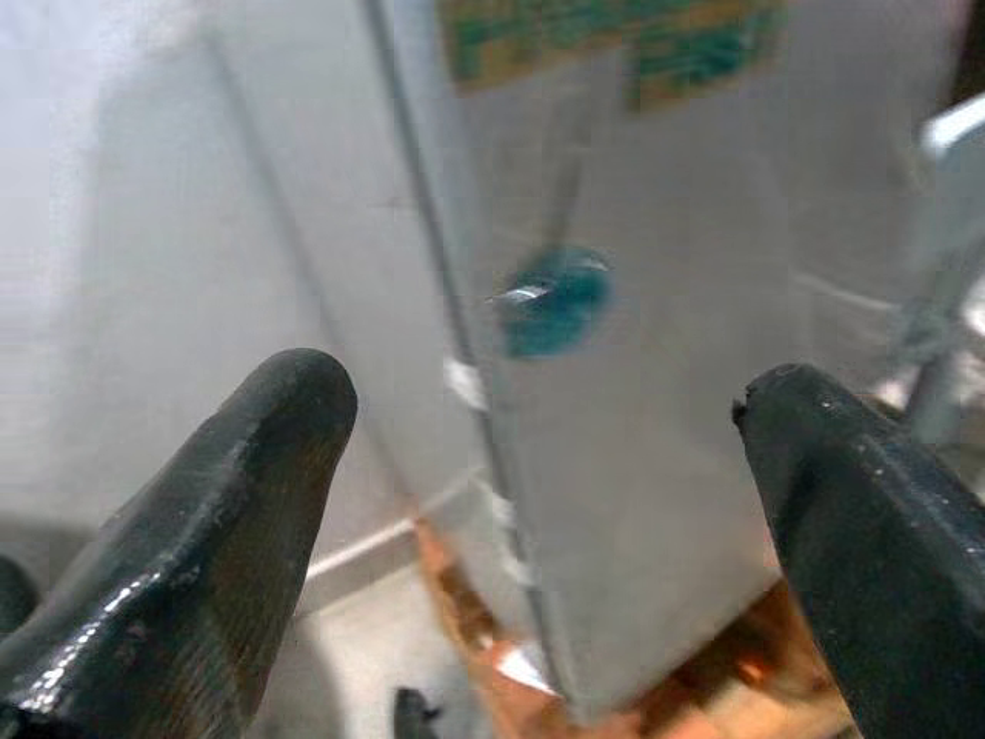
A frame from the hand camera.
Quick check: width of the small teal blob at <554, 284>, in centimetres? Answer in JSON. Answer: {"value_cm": 7.5}
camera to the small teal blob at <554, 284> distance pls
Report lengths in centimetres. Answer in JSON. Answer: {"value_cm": 34.8}
